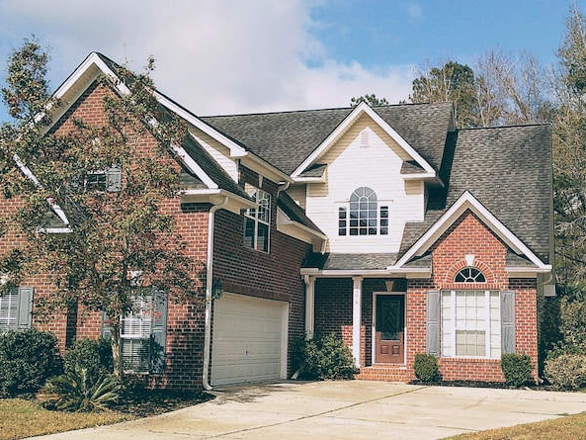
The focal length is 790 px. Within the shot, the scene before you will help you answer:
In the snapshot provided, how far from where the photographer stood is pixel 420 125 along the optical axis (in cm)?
2742

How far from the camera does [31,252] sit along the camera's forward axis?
15.0 m

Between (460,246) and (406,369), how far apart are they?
392 centimetres

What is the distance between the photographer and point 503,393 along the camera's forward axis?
19712 mm

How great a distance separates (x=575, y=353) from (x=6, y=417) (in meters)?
14.8

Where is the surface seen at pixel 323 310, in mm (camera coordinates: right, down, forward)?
(959, 2844, 24746)

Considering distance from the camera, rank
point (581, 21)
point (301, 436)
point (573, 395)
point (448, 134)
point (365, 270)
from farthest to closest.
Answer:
point (581, 21) → point (448, 134) → point (365, 270) → point (573, 395) → point (301, 436)

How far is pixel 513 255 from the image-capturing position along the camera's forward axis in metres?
21.7

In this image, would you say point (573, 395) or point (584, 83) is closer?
point (573, 395)

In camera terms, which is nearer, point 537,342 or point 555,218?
point 537,342

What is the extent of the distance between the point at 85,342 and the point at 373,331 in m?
9.66

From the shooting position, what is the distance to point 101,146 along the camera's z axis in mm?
15376

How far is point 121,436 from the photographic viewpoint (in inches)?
479

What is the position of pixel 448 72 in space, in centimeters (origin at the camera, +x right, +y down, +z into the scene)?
(939, -891, 4783)

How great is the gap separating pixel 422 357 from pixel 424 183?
18.6 feet

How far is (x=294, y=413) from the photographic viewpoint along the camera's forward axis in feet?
49.0

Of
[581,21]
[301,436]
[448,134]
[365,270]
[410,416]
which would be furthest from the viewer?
[581,21]

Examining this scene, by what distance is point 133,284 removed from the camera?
17.5 m

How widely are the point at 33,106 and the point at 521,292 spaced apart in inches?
532

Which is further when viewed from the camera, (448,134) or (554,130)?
(554,130)

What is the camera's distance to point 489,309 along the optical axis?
71.6 ft

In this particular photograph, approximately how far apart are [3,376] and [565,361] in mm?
14068

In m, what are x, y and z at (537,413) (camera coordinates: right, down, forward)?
(4.81, 3.81, 15.56)
